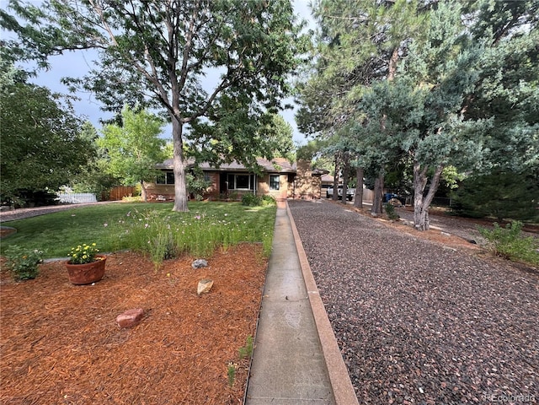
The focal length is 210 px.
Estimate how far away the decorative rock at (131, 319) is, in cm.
228.3
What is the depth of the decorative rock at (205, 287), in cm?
297.9
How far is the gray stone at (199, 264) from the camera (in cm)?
380.9
